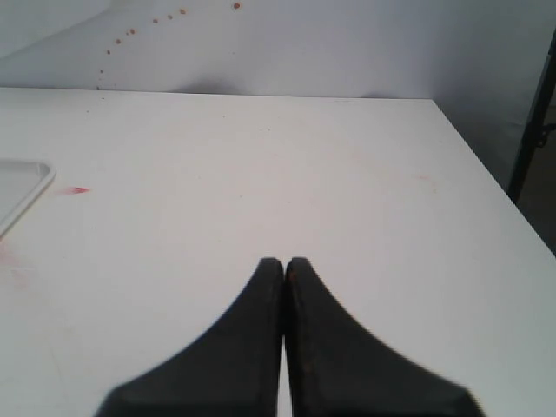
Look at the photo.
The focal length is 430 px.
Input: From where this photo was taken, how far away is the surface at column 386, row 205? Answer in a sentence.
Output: I'd estimate 47.4 centimetres.
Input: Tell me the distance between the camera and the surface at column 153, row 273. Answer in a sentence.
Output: It's about 37.3 centimetres away.
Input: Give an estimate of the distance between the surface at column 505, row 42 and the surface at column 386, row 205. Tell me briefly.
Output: Somewhere around 41.3 centimetres.
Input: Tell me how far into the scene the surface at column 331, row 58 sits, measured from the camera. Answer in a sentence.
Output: It's about 71.4 centimetres away.
